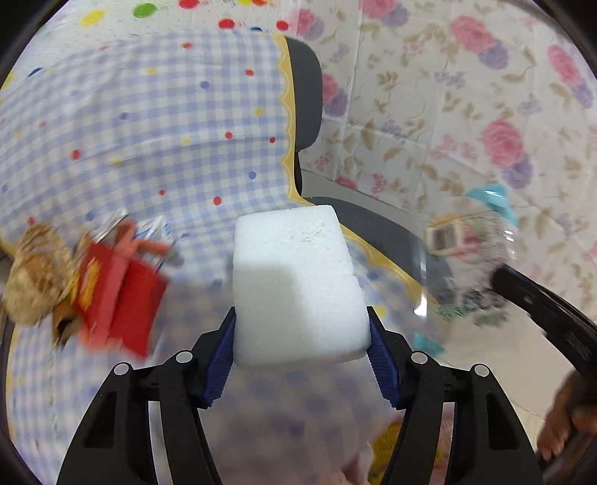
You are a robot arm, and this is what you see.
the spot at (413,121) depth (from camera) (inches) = 17
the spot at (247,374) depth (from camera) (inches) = 6
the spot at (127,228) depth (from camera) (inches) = 9
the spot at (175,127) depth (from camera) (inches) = 10
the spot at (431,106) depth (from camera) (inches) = 15
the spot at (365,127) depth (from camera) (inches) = 21
